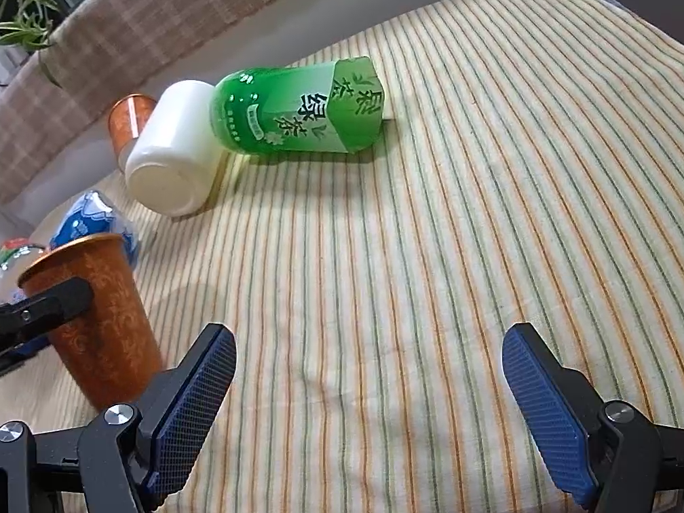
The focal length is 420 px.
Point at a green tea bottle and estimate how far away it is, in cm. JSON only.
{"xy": [326, 107], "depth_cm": 22.7}
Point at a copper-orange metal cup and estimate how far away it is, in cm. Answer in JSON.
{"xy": [107, 349], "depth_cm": 17.3}
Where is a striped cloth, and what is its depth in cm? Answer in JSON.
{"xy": [564, 172], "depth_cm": 19.2}
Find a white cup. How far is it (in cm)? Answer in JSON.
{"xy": [172, 165], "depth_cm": 26.8}
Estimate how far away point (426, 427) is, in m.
0.146
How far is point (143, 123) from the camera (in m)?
0.371
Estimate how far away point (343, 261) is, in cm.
21.7
